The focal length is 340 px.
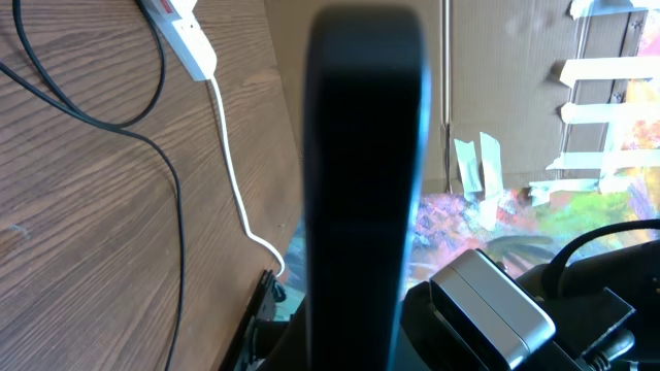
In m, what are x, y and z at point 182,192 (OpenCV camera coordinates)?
(-0.209, 0.008, 0.469)

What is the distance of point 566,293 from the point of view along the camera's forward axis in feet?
0.620

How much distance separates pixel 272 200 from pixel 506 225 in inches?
30.02

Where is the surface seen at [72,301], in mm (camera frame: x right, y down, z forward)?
(-236, 105, 304)

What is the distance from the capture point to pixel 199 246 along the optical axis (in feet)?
1.633

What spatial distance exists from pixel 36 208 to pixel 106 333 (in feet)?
0.469

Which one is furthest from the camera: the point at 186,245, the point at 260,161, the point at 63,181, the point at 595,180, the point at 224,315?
the point at 595,180

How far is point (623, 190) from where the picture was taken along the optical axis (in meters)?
0.962

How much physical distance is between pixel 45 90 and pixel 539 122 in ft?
3.337

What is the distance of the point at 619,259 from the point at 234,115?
0.596 m

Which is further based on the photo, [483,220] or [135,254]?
[483,220]

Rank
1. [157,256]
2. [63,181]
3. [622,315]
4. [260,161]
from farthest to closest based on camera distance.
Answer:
[260,161] > [157,256] > [63,181] > [622,315]

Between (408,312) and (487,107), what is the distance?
2.787 ft

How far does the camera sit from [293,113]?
0.973 metres

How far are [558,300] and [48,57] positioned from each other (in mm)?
438

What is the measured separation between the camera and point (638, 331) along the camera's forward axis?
161mm

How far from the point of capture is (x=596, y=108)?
0.861 m

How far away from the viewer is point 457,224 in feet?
3.584

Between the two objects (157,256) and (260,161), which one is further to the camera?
(260,161)

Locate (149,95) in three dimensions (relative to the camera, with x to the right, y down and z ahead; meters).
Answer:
(-0.228, -0.114, 0.417)

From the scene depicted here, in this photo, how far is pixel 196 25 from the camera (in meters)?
0.483

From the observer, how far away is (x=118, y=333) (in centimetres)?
34.9

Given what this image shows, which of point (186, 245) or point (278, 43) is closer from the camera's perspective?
point (186, 245)
